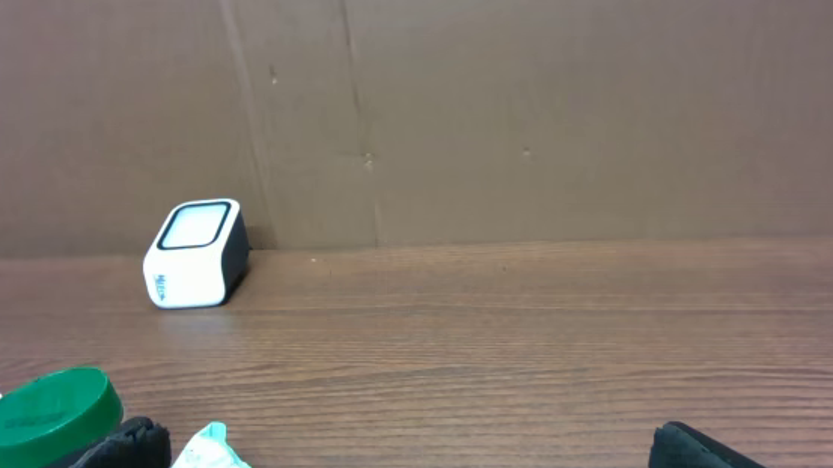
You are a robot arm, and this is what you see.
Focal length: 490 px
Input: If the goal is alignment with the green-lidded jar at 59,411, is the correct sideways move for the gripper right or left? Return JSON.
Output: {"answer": "left"}
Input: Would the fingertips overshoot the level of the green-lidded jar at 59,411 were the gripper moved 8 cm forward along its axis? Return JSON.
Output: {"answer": false}
